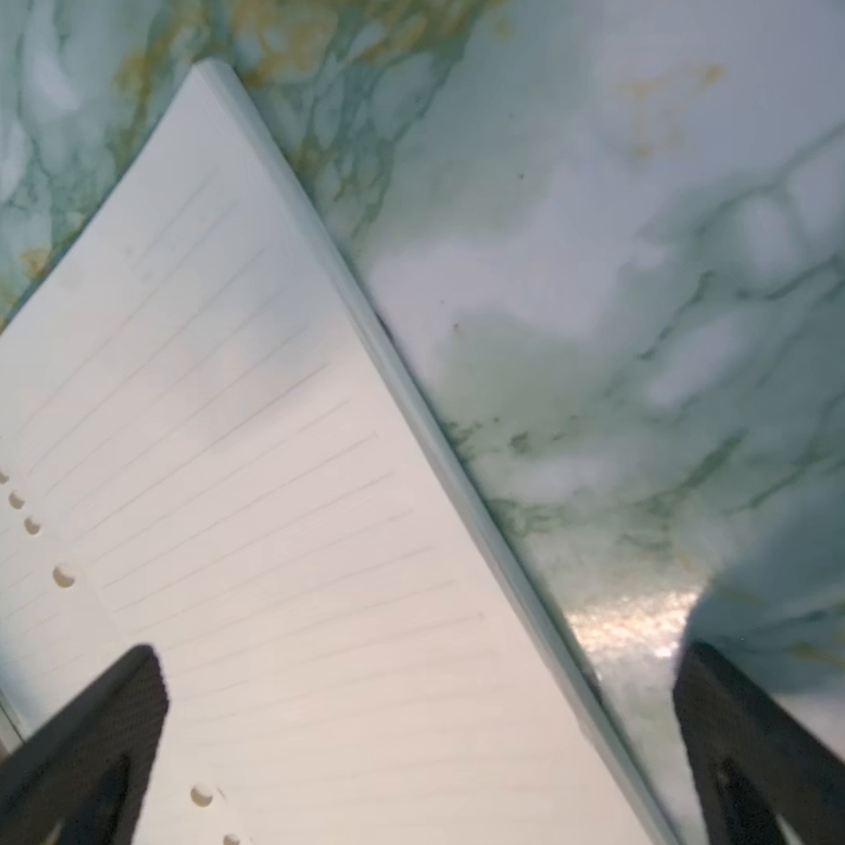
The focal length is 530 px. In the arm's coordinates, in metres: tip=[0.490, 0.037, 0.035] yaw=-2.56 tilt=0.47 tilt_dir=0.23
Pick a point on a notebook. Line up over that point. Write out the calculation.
Notebook: pixel (193, 483)
Where the gripper would land: (445, 595)
Gap right in the picture ≈ -0.070 m
Gap up in the picture ≈ 0.008 m
Picture right, in the arm's axes = (cos(yaw), sin(yaw)) = (cos(-2.56), sin(-2.56)) = (-0.836, -0.549)
Picture up, in the arm's axes = (-sin(yaw), cos(yaw)) = (0.549, -0.836)
Move = gap right · picture right + gap up · picture up = -0.070 · (-0.836, -0.549) + 0.008 · (0.549, -0.836) = (0.063, 0.032) m
Goal = tip + move = (0.490, 0.037) + (0.063, 0.032) = (0.553, 0.069) m
Distance to move = √(0.063² + 0.032²) = 0.071 m
Lined up to begin with (within 0.02 m)? 0.071 ≥ 0.02, so no
